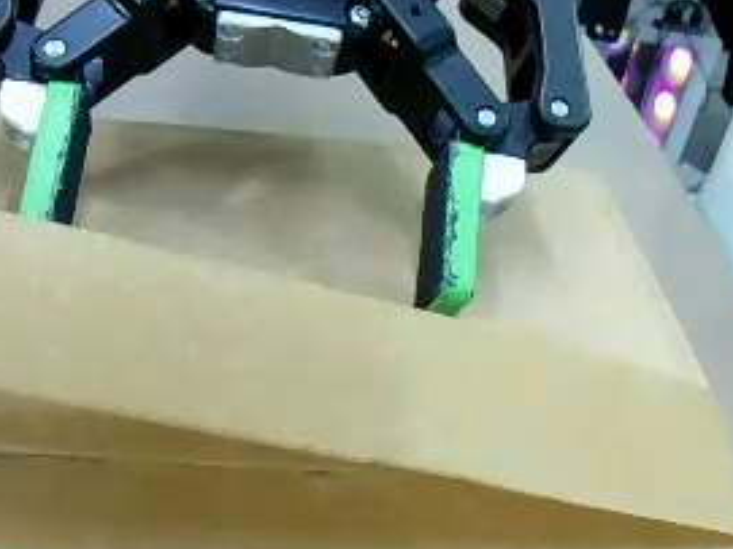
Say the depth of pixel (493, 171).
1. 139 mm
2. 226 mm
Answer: 2.
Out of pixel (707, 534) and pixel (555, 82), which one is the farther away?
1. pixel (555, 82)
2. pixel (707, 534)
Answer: 1.
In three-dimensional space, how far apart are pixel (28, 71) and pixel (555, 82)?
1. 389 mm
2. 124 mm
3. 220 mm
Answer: 2.
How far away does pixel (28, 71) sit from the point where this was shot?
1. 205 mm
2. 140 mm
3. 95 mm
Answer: 1.
